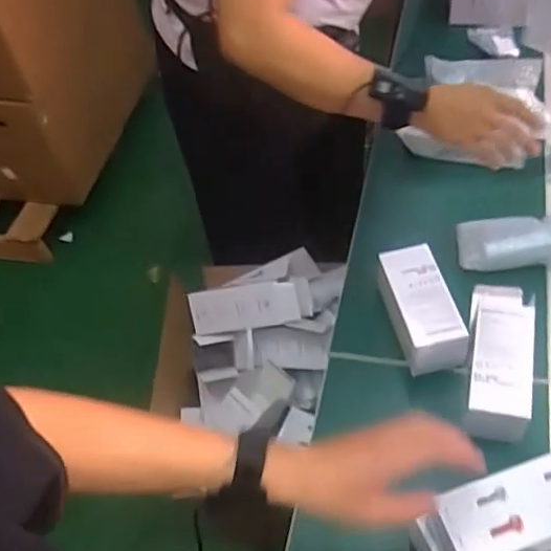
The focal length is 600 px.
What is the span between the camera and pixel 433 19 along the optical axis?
140.7 centimetres

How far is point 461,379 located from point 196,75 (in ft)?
2.01

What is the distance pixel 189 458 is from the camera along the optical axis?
1.436 ft

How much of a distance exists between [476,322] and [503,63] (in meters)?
0.61

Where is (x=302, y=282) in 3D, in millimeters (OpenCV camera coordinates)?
(51, 15, 1090)

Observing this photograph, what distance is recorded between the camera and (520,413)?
0.66 metres

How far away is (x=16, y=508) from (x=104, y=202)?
1846mm

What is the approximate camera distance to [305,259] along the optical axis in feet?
3.80

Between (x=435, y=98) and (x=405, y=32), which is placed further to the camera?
(x=405, y=32)

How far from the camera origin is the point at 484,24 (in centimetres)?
131.9

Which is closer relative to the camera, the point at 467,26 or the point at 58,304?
the point at 467,26

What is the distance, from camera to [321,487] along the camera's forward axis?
0.43m

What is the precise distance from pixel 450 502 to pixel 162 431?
27.6 cm

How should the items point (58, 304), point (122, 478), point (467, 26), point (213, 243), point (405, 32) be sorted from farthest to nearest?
point (58, 304), point (405, 32), point (467, 26), point (213, 243), point (122, 478)

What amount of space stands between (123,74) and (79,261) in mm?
591

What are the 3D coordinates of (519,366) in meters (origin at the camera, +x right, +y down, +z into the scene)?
(0.294, 0.109, 0.691)

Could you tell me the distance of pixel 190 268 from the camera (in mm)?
1867

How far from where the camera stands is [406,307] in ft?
2.54

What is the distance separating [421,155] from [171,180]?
976 millimetres

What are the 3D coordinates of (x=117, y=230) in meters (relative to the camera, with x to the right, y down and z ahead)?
(-0.485, -0.128, 2.005)

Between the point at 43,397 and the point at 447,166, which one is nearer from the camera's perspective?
the point at 43,397

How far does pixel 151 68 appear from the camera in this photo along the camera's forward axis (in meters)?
1.82

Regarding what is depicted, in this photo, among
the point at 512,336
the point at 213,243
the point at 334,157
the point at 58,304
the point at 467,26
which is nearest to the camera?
the point at 512,336
